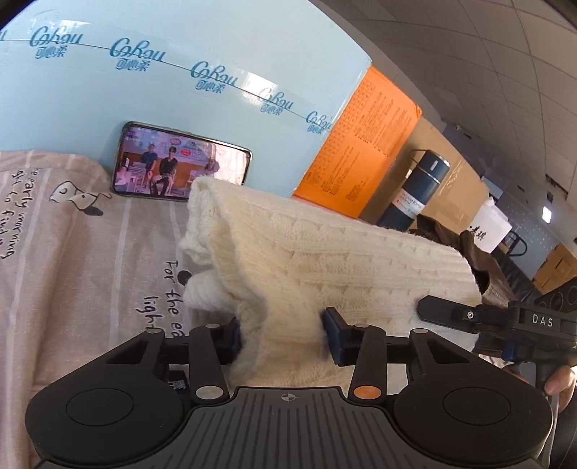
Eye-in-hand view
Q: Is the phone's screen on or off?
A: On
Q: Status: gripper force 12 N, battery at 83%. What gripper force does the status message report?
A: The gripper force is 12 N.
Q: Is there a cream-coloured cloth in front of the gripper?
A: Yes, there is.
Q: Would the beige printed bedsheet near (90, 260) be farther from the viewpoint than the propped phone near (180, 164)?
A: No
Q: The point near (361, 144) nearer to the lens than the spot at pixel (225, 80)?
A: No
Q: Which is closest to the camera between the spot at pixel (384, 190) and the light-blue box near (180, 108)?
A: light-blue box near (180, 108)
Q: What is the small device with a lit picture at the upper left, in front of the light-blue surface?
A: Phone
